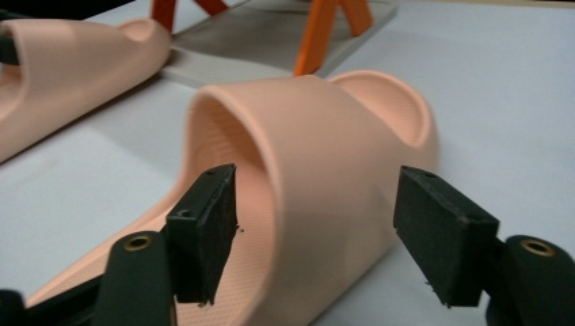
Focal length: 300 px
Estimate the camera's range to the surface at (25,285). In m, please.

~0.165 meters

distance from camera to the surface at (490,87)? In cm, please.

~23.7 centimeters

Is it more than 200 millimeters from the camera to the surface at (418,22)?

yes

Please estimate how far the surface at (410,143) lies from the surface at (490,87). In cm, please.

~13.6 centimeters

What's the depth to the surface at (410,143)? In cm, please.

~15.9 centimeters

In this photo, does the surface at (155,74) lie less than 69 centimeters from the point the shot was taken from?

yes

